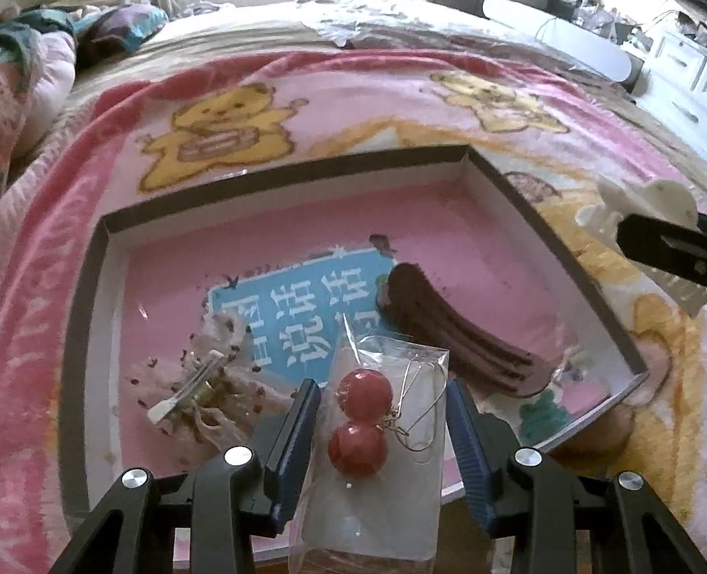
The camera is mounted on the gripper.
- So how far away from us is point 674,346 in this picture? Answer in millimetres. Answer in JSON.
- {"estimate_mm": 197}
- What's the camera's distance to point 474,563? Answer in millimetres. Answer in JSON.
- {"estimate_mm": 121}
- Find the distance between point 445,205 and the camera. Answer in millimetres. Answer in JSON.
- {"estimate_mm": 274}
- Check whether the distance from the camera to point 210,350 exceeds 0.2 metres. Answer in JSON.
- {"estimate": false}
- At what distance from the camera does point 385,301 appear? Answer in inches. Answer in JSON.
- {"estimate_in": 7.9}
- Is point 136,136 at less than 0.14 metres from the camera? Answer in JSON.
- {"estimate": false}
